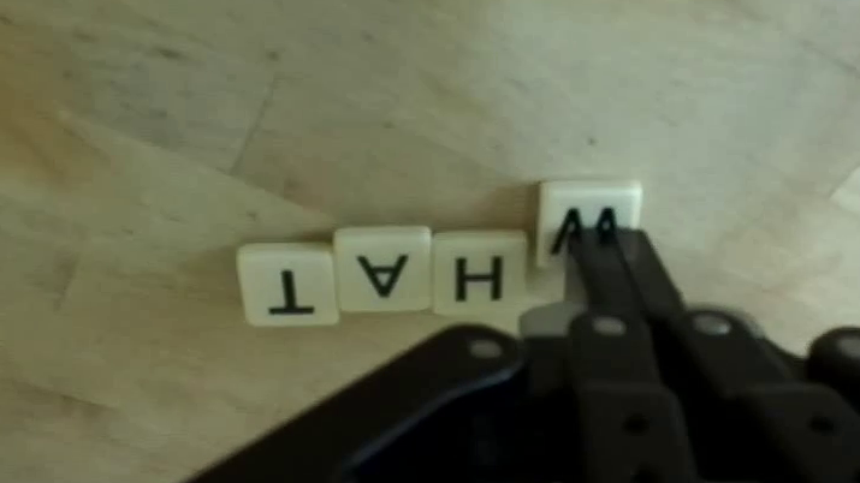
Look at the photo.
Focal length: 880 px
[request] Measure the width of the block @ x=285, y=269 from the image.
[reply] About 0.018 m across.
